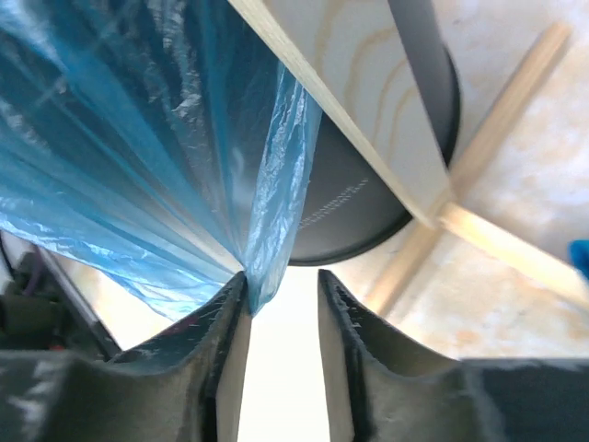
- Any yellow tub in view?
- no
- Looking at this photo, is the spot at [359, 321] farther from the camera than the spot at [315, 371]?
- no
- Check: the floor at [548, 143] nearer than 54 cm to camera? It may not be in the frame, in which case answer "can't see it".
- yes
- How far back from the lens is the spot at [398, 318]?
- Estimated at 27.7 cm.
